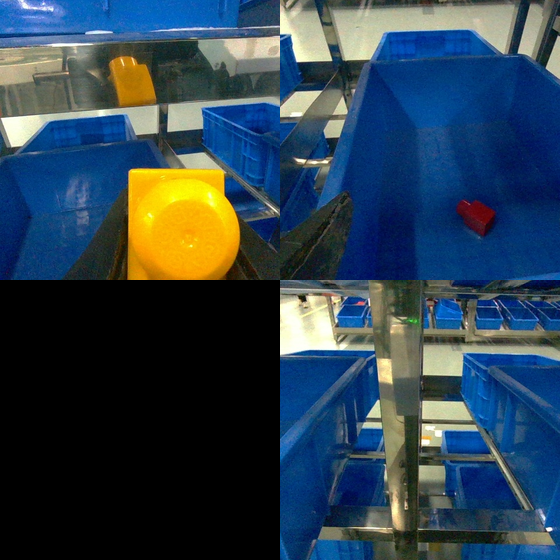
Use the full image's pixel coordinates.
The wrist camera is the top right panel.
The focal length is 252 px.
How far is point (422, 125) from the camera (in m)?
0.619
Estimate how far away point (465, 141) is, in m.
0.575
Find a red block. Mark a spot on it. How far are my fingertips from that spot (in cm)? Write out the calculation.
Where the fingertips would meet: pixel (454, 200), depth ≈ 10.1 cm
Red block: pixel (477, 215), depth ≈ 37.5 cm
Ahead = object depth - fingertip depth = 37.5 - 10.1 = 27.4 cm
Right of the fingertips ≈ 5.9 cm
Down from the fingertips ≈ 8.4 cm
Distance = sqrt(ahead^2 + right^2 + down^2) = sqrt(27.4^2 + 5.9^2 + 8.4^2) = 29.3 cm
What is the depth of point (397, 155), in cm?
54.4
